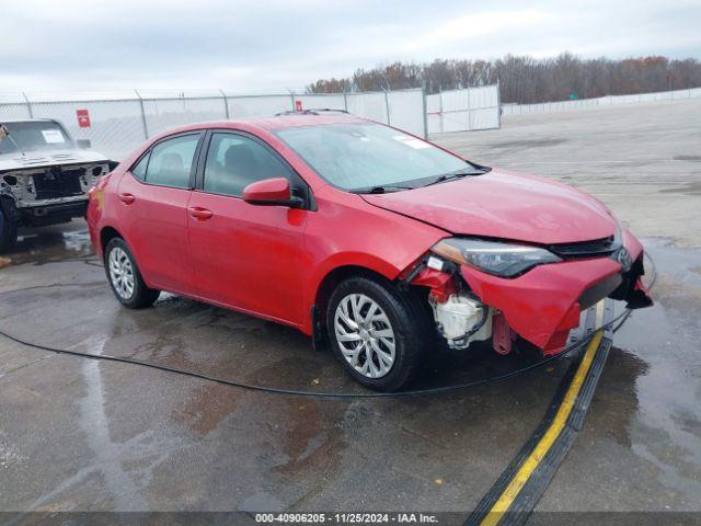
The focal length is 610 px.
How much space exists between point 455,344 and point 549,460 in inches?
29.8

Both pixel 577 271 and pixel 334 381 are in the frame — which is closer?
pixel 577 271

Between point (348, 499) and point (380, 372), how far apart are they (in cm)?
99

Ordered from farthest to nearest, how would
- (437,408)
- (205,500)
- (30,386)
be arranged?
(30,386) → (437,408) → (205,500)

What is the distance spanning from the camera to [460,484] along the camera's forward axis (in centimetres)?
282

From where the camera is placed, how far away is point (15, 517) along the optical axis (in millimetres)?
2844

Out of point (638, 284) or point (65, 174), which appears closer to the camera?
point (638, 284)

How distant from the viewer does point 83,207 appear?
9.33m

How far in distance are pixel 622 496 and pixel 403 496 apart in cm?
94

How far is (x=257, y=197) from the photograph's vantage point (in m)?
3.79

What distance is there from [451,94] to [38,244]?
104 feet

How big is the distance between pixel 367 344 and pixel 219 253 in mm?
1416

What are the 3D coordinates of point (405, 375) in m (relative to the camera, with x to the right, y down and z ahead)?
(0.32, 0.65, 3.51)

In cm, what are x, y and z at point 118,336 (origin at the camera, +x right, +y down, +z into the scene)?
(-196, 62, 515)

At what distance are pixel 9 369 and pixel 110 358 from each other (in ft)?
2.50

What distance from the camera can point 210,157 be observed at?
4617 mm

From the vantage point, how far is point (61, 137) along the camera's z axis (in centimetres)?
1055

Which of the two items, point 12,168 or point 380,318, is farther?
point 12,168

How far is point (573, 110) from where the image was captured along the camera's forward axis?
66.2 m

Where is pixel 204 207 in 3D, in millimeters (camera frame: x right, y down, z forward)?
(-1078, -408, 4492)

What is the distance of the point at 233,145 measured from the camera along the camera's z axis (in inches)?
177

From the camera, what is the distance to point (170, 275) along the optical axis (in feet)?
16.6

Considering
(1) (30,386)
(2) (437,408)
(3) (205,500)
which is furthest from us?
(1) (30,386)
